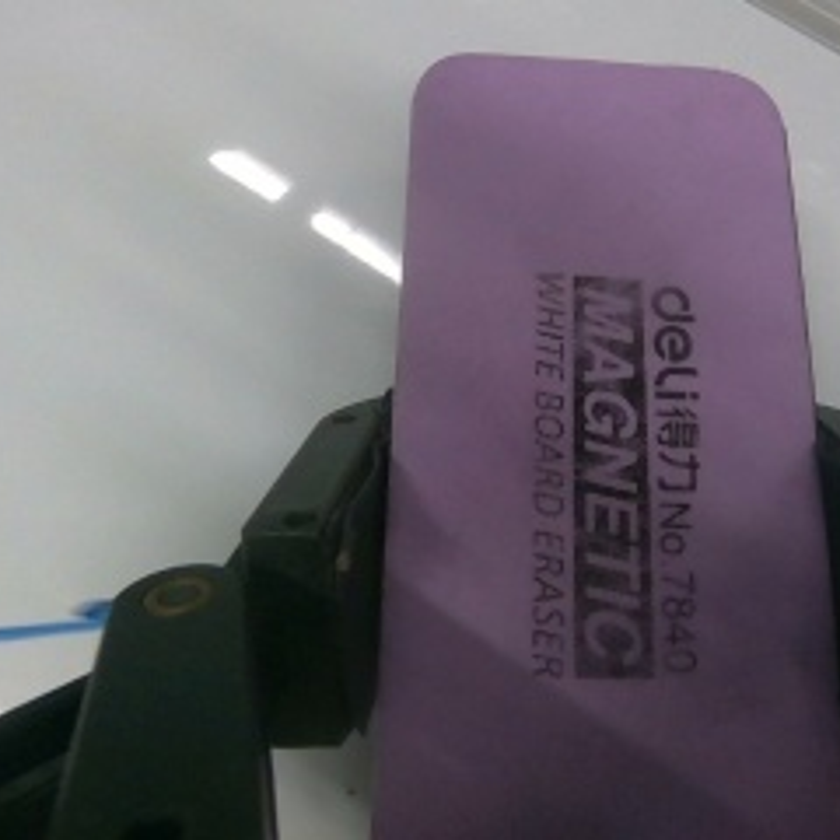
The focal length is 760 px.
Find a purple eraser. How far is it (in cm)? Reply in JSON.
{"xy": [607, 670], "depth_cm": 7.4}
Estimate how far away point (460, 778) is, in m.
0.071
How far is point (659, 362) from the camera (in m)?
0.081
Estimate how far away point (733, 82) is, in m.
0.091
